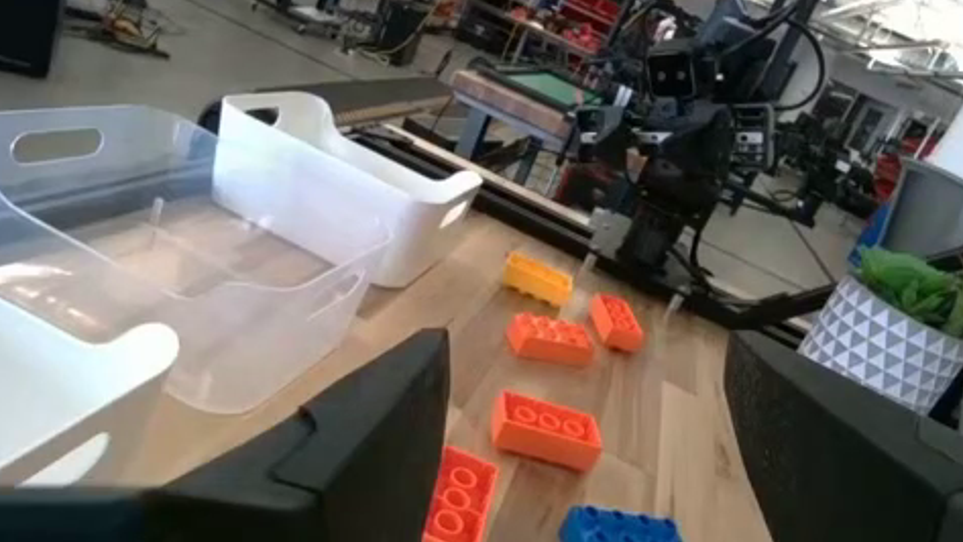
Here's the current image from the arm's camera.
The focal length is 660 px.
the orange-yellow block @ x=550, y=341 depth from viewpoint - 49.9 cm
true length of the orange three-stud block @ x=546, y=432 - 6.7 cm
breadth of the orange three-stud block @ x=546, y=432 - 3.3 cm
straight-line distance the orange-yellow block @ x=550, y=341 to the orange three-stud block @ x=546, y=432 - 12.0 cm
